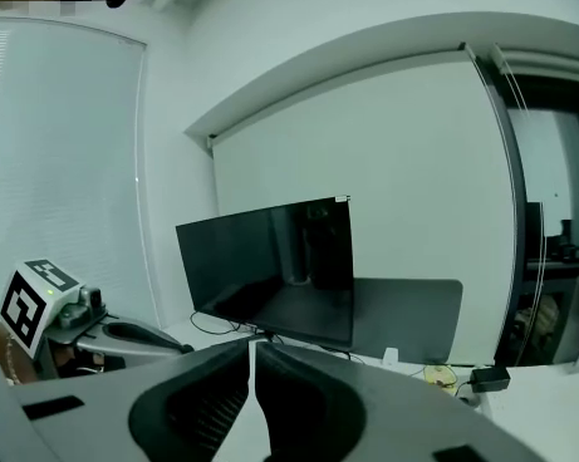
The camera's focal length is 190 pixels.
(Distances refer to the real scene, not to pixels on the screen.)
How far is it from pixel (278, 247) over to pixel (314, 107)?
25.6 inches or so.
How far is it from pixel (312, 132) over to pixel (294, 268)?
23.5 inches or so.
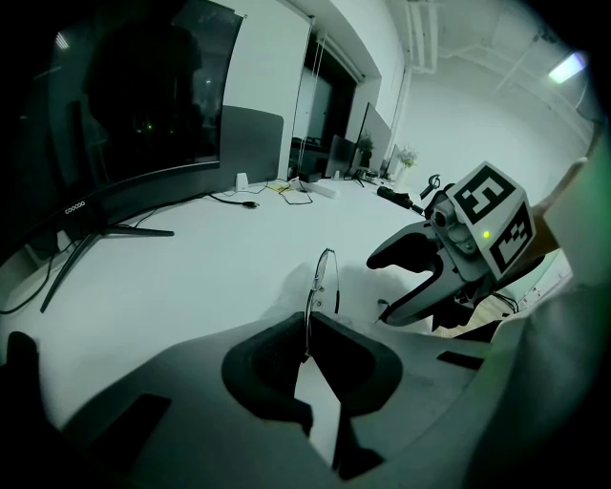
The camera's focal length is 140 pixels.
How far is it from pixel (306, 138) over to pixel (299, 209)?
42.7 inches or so.
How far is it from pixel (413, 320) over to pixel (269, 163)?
23.1 inches or so.
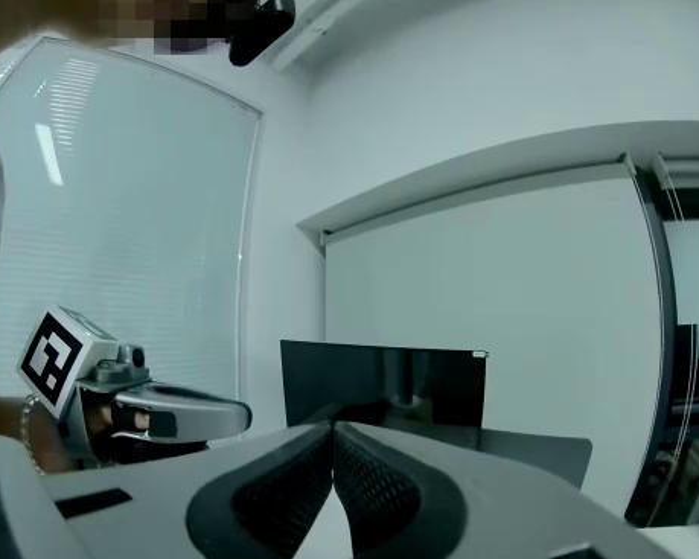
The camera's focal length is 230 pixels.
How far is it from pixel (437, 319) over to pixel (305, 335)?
25.1 inches or so.
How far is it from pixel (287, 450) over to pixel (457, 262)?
33.8 inches or so.
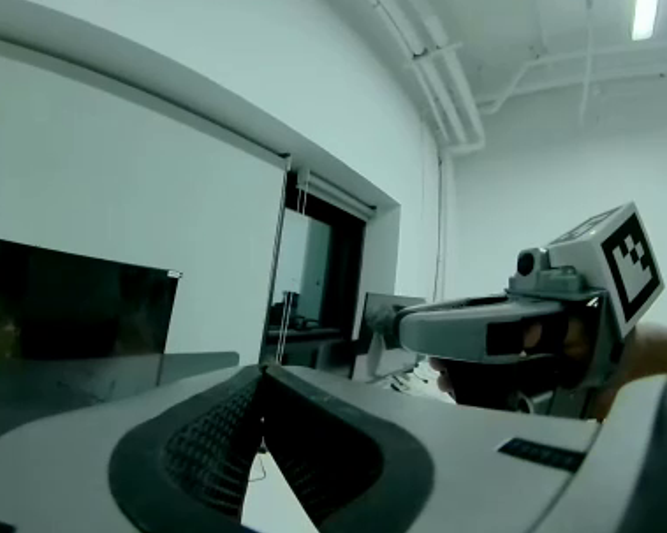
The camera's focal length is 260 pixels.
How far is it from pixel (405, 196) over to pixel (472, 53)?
80.3 inches or so.
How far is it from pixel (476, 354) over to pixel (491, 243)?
122.8 inches or so.
